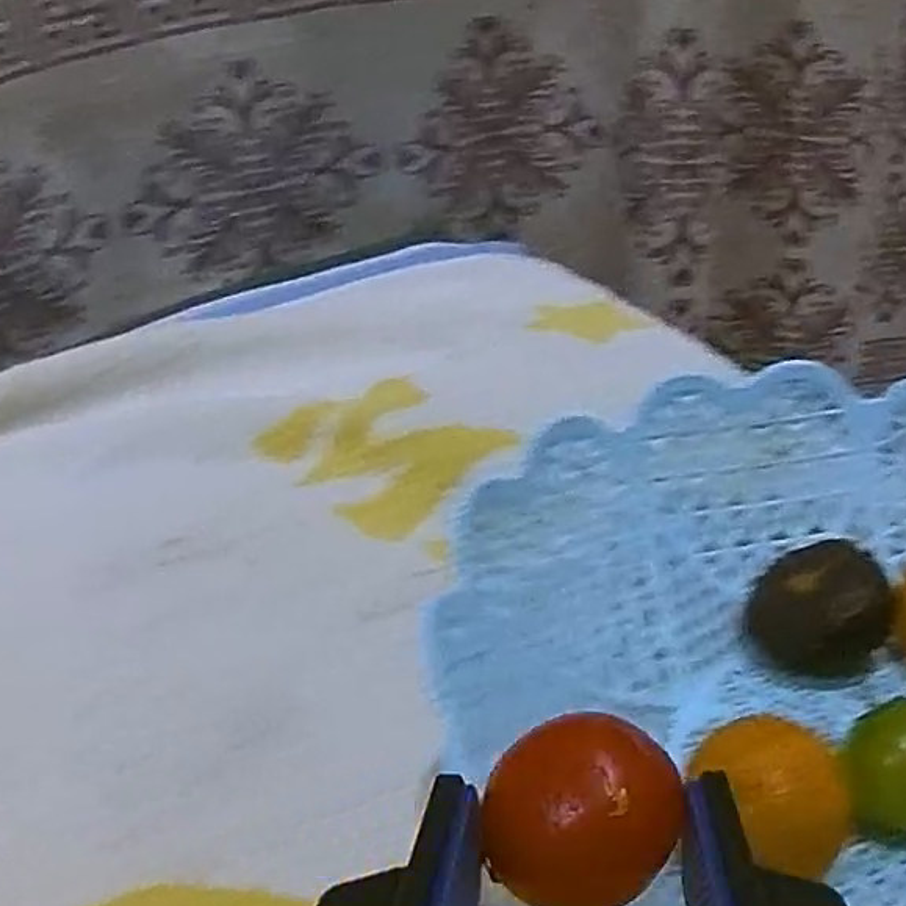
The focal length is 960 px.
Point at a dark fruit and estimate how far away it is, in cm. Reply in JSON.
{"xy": [819, 604], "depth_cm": 24.7}
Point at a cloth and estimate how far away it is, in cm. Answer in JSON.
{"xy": [119, 621], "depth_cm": 27.5}
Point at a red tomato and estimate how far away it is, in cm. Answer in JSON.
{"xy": [584, 814], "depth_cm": 11.7}
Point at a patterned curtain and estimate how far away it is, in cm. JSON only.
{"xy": [280, 72], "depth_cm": 44.9}
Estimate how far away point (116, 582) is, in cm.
28.8
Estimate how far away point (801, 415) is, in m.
0.28
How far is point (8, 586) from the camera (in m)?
0.29
